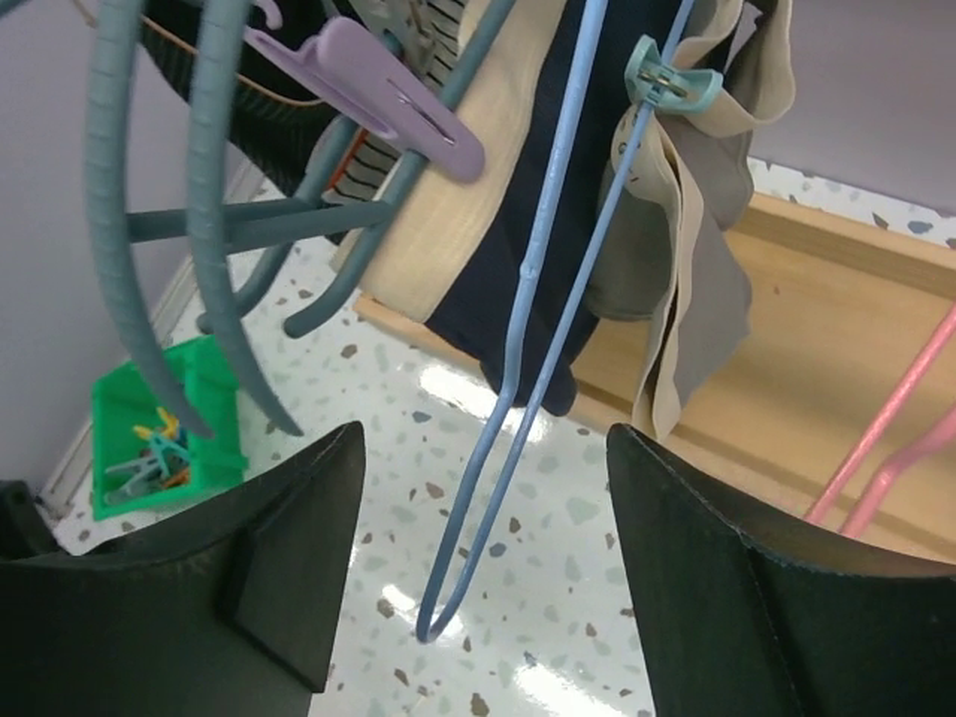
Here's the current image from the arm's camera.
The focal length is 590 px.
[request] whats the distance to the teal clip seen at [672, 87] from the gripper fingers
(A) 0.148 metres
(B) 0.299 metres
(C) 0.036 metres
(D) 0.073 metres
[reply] A
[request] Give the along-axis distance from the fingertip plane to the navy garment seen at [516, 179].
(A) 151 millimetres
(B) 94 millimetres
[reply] B
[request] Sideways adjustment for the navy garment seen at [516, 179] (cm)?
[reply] 1.0 centimetres right
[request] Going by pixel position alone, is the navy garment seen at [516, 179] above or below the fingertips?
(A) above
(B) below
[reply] A
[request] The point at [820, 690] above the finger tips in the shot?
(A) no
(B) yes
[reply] A
